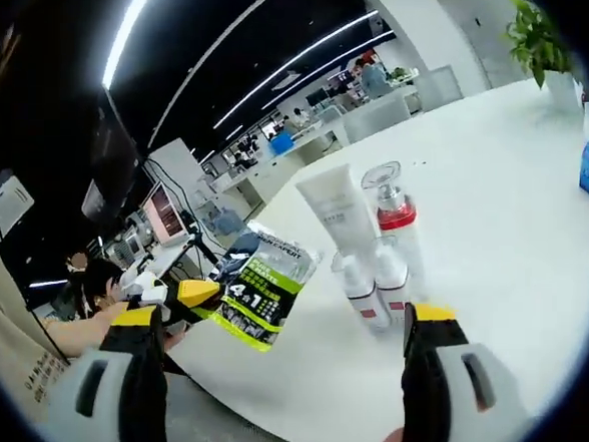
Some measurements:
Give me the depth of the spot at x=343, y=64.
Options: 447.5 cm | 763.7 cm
447.5 cm
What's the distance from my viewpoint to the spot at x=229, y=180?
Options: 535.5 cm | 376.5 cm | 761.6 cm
376.5 cm
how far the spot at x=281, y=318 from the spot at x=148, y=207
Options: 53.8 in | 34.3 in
34.3 in
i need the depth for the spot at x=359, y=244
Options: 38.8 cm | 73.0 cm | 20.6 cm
20.6 cm
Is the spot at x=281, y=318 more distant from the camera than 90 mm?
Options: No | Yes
Yes
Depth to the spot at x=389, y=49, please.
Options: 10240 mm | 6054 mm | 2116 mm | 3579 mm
3579 mm
